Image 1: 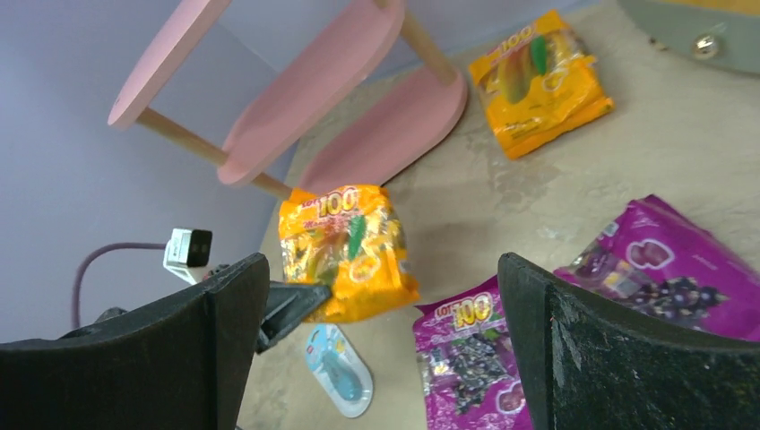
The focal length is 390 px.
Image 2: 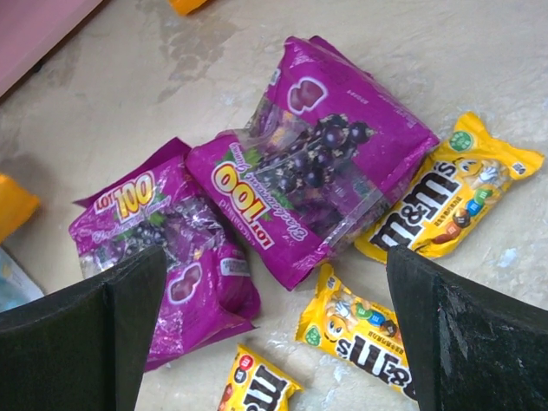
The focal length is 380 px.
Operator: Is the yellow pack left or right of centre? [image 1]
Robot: right
